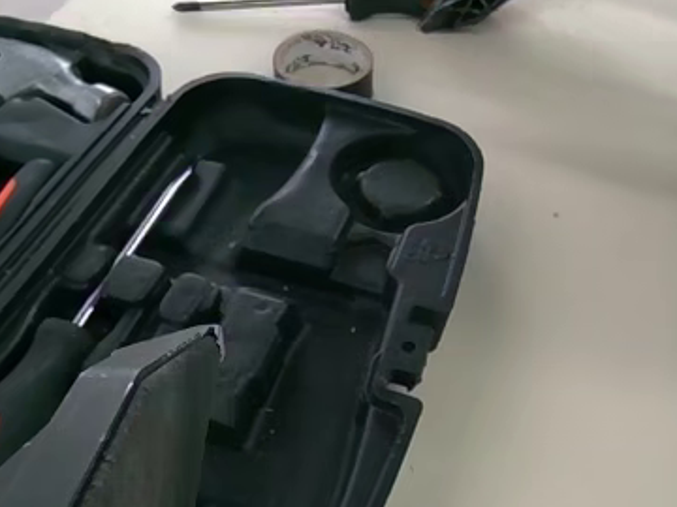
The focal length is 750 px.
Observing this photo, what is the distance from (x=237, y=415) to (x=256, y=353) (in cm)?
2.1

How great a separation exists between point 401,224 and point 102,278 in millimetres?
113

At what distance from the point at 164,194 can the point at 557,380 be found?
167 millimetres

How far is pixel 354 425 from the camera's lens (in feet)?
0.768

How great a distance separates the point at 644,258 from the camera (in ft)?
0.993

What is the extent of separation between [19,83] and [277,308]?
0.585 ft

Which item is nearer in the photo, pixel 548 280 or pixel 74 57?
pixel 548 280

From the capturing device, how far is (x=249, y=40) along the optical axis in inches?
16.52

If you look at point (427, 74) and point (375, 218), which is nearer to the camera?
point (375, 218)

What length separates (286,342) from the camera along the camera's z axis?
255 mm

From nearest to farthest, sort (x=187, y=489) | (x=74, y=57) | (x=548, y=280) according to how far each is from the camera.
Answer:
(x=187, y=489), (x=548, y=280), (x=74, y=57)

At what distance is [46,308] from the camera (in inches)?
10.32

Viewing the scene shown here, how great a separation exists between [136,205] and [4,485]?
24.2 cm

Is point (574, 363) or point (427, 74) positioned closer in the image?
point (574, 363)

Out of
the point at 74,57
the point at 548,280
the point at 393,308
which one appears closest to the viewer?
the point at 393,308

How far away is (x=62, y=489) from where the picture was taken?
0.211ft

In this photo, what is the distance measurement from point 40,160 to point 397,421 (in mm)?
177

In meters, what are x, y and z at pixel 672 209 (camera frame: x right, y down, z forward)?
(0.150, -0.020, 0.323)

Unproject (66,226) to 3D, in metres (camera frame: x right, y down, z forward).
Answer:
(-0.096, -0.009, 0.276)

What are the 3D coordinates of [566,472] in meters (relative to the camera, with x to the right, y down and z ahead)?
(0.076, 0.073, 0.236)

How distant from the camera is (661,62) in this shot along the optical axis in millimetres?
400

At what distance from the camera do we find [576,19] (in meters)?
0.430

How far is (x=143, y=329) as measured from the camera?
256mm
